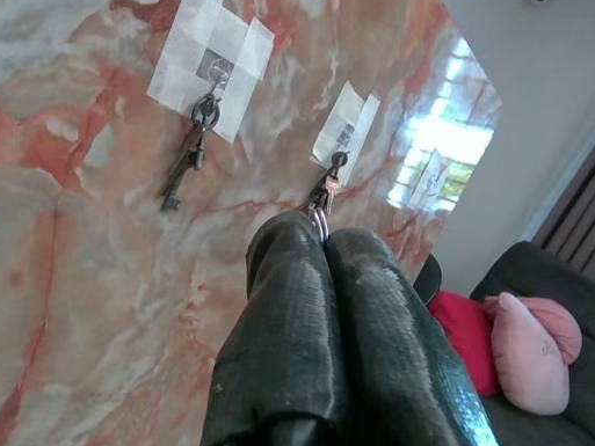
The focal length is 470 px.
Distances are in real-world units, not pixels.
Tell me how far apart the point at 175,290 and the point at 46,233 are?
135mm

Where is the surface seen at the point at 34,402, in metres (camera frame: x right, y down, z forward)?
(-0.203, 0.138, 0.346)

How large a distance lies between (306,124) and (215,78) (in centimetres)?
12.5

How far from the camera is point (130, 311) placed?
374 millimetres

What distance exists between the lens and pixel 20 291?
295 millimetres

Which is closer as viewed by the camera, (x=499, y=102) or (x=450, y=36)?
(x=450, y=36)

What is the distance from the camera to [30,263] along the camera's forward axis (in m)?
0.291

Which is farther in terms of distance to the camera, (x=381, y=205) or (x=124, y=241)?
(x=381, y=205)

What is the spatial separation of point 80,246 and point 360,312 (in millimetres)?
294

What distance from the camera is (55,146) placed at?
0.883 feet

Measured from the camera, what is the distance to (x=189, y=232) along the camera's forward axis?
381mm

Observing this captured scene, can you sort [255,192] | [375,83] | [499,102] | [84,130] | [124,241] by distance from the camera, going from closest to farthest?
[84,130] < [124,241] < [255,192] < [375,83] < [499,102]

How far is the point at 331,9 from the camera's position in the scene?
38.9cm

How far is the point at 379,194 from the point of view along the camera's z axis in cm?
62.5

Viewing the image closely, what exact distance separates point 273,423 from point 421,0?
51.5 centimetres

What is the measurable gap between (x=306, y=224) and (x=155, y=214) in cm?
27.6

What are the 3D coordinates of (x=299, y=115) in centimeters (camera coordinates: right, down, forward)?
(0.1, -9.8, 42.1)

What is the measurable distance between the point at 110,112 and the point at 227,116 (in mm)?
95

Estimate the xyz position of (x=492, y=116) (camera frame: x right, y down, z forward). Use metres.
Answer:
(0.336, -0.185, 0.813)

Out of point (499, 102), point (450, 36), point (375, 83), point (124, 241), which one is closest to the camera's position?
point (124, 241)

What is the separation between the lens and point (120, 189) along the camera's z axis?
314 mm

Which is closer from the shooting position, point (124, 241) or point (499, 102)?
point (124, 241)

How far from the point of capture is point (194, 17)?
0.297m
